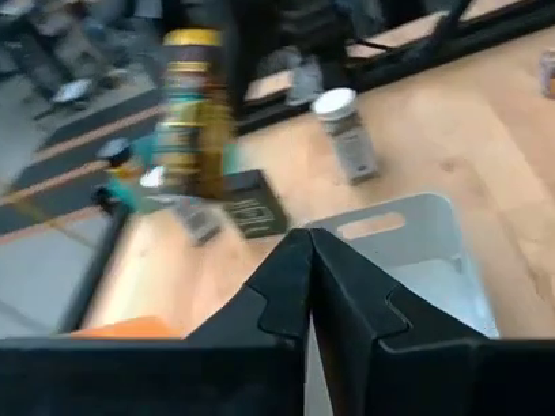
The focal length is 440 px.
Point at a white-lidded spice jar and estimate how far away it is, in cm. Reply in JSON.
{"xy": [335, 105], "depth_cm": 47.3}
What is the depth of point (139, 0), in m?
0.301
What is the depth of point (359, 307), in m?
0.068
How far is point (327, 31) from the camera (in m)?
0.620
